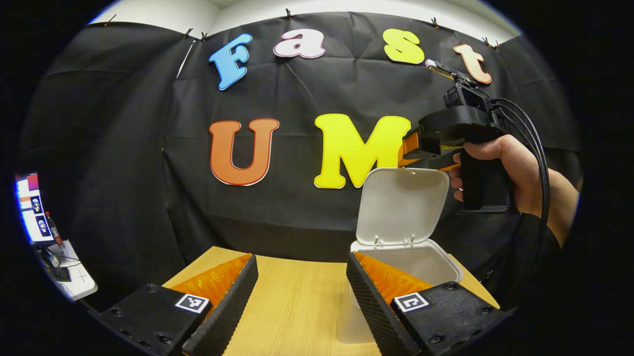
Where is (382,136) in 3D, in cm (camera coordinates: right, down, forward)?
(22.3, -15.9, 60.7)

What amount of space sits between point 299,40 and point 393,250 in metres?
0.843

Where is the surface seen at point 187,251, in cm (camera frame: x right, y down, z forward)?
(-62.6, 41.3, 70.5)

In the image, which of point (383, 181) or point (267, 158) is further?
point (267, 158)

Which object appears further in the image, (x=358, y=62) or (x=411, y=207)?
(x=358, y=62)

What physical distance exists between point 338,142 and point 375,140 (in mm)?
124

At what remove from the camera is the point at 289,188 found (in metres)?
0.645

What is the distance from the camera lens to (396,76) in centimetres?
57.2

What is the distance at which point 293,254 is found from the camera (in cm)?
68.5

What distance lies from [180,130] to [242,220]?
1.657 ft

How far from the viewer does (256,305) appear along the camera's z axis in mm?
412

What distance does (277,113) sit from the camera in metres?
0.614

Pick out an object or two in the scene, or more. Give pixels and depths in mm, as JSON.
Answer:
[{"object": "garbage bin", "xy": [403, 264], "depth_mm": 355}, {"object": "wooden desktop", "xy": [290, 311], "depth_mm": 409}]

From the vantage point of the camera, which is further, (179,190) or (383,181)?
(179,190)

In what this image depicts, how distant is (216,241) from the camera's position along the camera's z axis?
0.702 m

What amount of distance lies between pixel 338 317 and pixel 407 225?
355 millimetres

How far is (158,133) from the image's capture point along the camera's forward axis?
598 millimetres

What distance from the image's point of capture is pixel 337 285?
0.548m
